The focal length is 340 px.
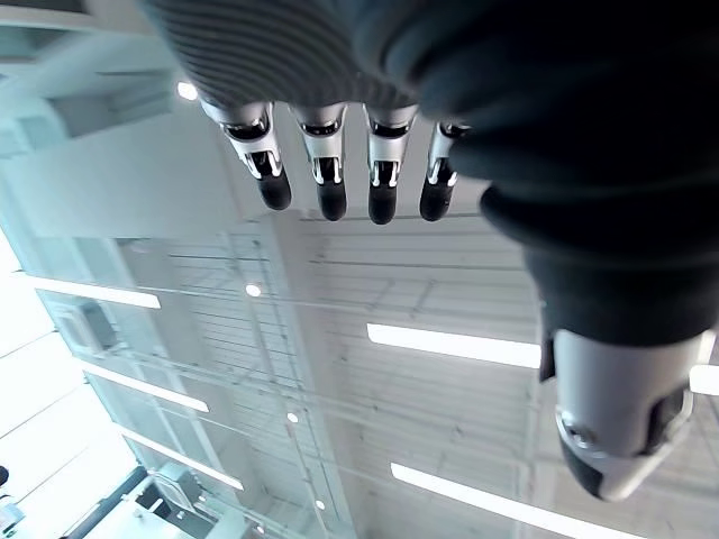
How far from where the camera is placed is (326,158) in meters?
0.131

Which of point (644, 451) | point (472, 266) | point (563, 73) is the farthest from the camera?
point (472, 266)

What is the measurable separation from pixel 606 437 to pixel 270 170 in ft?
0.389

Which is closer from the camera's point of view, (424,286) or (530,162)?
(530,162)

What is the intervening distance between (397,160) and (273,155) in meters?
0.055

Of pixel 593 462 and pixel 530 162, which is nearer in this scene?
pixel 530 162

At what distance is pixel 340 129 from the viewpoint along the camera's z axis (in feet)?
0.391

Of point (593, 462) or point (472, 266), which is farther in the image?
point (472, 266)

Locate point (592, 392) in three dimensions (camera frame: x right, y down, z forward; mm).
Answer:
(51, 26, 79)

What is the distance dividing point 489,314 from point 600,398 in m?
2.097

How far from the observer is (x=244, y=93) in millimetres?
62

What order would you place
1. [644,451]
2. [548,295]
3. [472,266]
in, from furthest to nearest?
[472,266], [644,451], [548,295]

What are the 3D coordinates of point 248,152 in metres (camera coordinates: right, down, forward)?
(-0.036, -0.037, 0.100)

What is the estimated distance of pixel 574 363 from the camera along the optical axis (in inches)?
3.00

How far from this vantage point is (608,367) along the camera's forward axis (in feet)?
0.235

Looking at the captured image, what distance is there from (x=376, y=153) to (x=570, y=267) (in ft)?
0.342

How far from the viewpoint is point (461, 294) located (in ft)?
6.837

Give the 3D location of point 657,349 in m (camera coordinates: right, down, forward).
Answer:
(0.055, 0.014, 0.066)

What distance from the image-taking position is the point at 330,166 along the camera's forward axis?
14.3 centimetres

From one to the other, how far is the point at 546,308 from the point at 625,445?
51 millimetres

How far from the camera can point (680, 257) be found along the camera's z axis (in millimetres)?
43

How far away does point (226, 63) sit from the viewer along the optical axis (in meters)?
0.056
